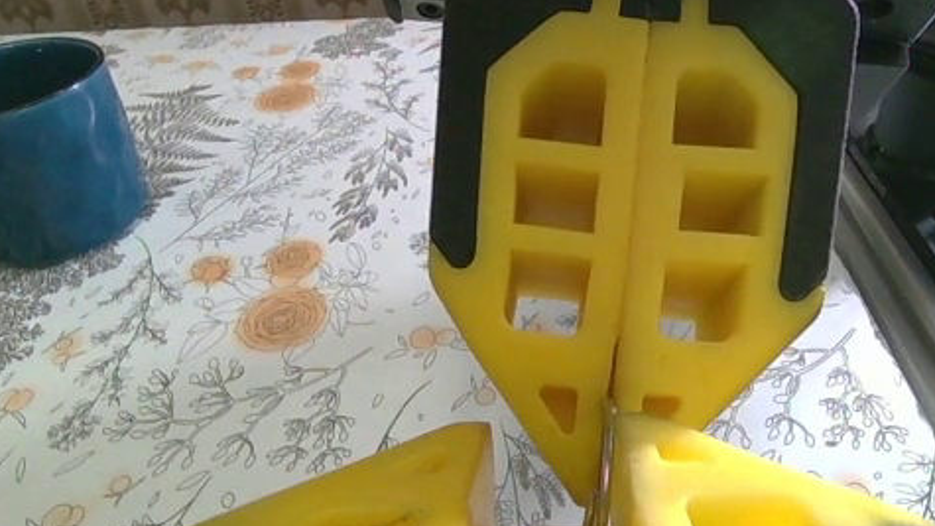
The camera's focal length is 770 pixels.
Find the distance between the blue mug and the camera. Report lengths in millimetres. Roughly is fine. 333
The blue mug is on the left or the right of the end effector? left
